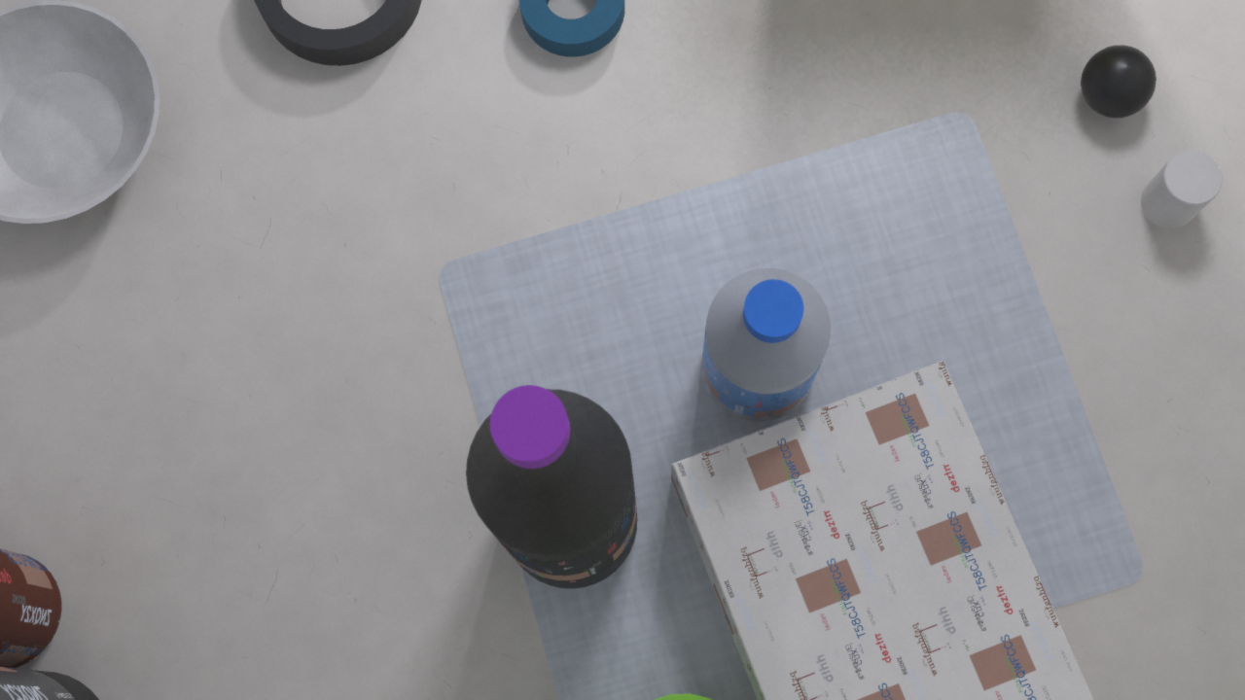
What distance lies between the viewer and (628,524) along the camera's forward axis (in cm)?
79.0

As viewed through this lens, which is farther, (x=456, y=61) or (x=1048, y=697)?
(x=456, y=61)

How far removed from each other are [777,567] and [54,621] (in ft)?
1.327

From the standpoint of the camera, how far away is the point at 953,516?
0.836 m

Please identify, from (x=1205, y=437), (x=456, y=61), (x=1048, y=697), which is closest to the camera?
(x=1048, y=697)

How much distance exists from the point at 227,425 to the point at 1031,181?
497mm

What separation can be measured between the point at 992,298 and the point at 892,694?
247 millimetres

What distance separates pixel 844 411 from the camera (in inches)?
33.48

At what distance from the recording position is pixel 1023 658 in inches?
32.19

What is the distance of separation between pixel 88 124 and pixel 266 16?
12.9 centimetres

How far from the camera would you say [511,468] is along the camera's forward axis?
0.642 meters

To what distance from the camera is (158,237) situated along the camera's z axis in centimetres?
94.3

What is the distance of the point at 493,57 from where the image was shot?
3.167ft

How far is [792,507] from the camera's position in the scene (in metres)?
0.839

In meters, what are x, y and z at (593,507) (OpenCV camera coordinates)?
(-0.013, 0.070, 0.691)

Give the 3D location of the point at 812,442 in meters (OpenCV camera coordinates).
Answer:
(0.103, 0.050, 0.847)

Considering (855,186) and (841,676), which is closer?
(841,676)

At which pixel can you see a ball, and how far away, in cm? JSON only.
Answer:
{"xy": [1118, 81], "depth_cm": 91.0}
